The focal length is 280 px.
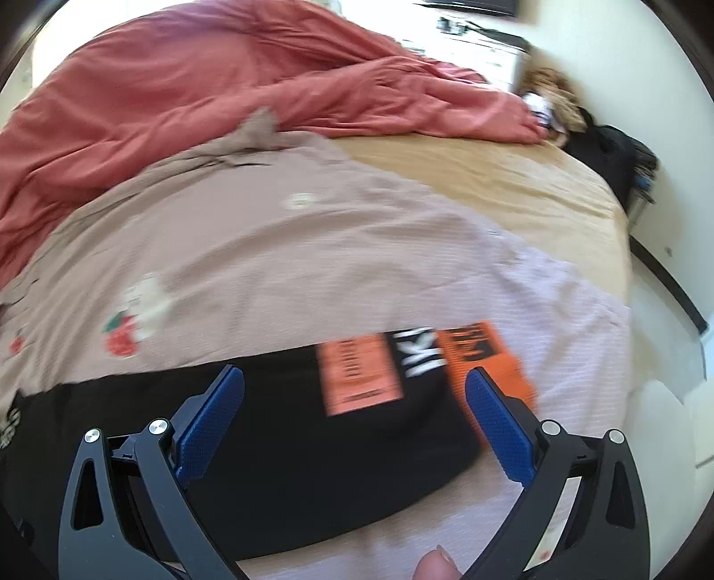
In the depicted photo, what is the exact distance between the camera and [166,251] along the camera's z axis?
0.242 meters

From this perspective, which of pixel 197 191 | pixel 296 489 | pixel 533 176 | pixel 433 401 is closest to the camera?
pixel 296 489

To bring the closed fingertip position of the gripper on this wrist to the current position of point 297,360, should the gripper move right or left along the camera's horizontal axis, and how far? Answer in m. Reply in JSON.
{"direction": "left", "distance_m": 0.038}

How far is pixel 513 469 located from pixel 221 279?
0.232m

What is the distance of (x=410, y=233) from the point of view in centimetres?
25.2

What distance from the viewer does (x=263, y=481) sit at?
0.120 meters

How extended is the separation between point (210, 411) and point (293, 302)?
128 mm

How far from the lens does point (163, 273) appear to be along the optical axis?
0.219m

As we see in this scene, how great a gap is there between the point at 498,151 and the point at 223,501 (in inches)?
25.16

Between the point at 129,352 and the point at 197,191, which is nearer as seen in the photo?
the point at 129,352

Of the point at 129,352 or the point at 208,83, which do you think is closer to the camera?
the point at 129,352

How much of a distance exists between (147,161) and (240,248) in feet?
1.040

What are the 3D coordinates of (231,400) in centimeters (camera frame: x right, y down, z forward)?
(-5.0, 4.3, 9.7)

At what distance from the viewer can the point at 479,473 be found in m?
0.124

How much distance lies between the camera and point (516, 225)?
27.5 centimetres

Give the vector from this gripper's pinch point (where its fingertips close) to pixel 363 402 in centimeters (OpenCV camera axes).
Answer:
(0.4, 2.8, 2.4)

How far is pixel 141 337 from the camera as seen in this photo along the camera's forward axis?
0.576 ft

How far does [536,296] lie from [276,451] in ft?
0.761

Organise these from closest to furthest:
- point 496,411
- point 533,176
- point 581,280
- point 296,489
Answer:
point 496,411 < point 296,489 < point 581,280 < point 533,176

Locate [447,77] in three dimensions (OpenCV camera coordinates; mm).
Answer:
(230, -533, 491)

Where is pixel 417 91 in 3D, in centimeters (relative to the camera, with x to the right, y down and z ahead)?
(13.6, -43.6, 46.2)

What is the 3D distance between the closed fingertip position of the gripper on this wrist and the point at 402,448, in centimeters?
5.7

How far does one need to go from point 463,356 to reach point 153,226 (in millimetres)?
374

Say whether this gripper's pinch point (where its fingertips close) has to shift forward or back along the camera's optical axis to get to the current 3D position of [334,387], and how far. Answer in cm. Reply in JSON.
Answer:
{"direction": "forward", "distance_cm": 3.1}

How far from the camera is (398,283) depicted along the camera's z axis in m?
0.215

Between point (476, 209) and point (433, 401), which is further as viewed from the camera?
point (476, 209)

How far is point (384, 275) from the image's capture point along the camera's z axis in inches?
8.66
